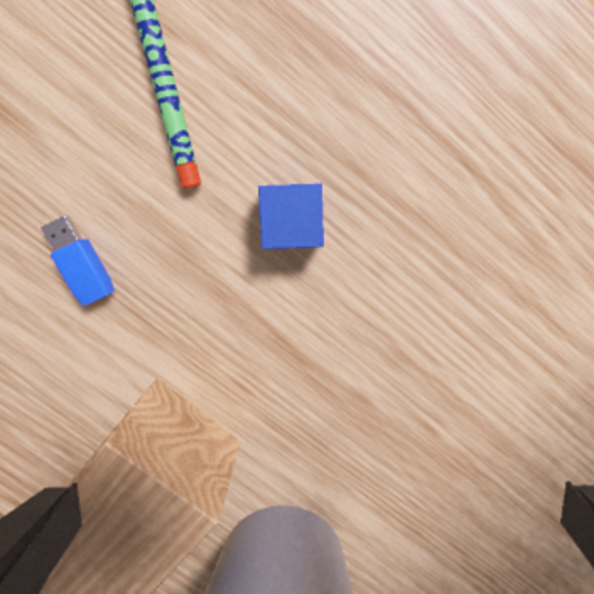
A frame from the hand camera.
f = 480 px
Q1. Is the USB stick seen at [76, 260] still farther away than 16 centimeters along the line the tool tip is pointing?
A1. No

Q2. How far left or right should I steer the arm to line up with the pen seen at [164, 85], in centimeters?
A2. Probably 6.0 centimeters left.

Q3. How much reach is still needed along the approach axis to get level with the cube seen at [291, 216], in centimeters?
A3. It's 10.8 centimeters.

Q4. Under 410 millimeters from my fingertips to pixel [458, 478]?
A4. Yes

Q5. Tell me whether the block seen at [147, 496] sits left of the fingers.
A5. Yes

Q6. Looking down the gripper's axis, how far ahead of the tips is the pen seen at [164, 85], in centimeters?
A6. Around 12.5 centimeters forward.

